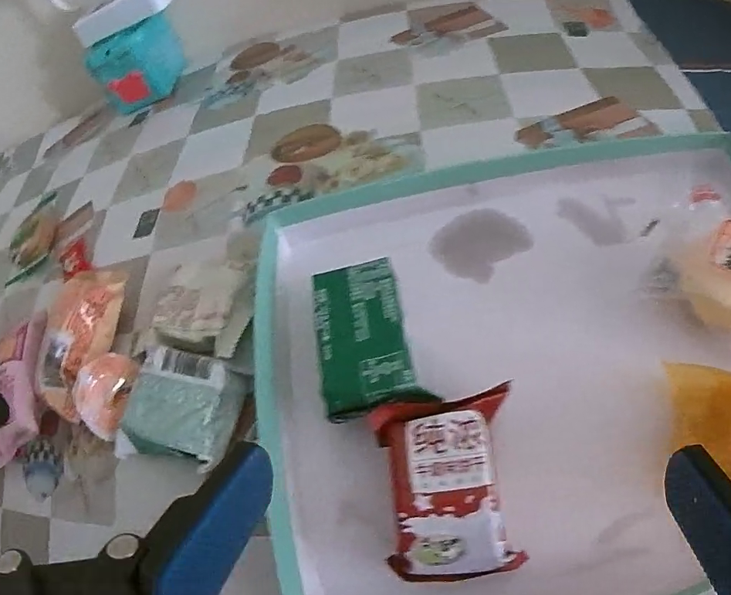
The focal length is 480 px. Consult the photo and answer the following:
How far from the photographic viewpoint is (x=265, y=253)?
0.25 metres

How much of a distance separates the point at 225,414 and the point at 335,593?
0.323ft

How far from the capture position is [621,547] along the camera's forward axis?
0.16 m

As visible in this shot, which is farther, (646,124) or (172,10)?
(172,10)

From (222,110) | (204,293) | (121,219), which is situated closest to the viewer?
(204,293)

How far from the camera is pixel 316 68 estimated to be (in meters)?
0.39

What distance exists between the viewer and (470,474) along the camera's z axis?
0.17m

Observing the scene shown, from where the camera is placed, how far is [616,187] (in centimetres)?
25.1

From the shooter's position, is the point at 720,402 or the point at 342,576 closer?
the point at 720,402

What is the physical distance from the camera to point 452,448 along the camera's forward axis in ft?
0.58

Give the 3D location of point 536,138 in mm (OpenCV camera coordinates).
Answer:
(109, -106, 286)

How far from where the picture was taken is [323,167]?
0.32 metres

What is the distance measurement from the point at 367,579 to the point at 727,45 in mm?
516

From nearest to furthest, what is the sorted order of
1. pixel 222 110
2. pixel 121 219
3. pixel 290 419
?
pixel 290 419 < pixel 121 219 < pixel 222 110

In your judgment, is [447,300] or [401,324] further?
[447,300]

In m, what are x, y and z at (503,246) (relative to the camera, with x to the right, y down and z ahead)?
(0.074, -0.028, 0.249)

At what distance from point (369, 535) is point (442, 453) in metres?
0.06

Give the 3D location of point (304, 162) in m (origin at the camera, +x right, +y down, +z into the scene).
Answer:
(-0.045, -0.093, 0.323)

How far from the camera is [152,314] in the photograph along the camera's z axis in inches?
11.40

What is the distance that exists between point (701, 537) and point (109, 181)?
1.527 ft

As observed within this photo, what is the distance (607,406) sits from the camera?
19.3 cm

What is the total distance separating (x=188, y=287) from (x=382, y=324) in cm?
12.7

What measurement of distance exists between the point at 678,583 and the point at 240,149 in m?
0.39
